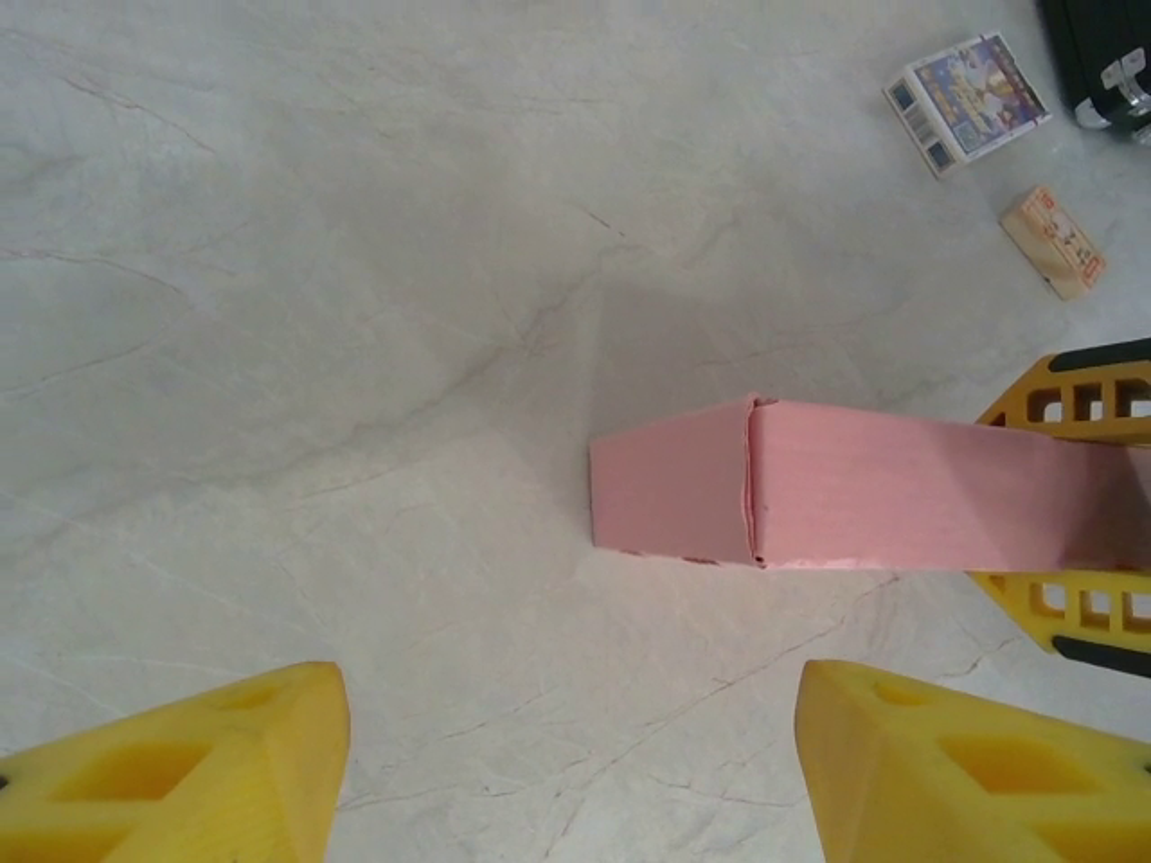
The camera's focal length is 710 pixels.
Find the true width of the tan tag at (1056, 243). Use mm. My estimate is 32 mm.
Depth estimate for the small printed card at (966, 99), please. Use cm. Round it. Around 37 cm.
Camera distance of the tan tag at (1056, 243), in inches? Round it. 15 in or so.
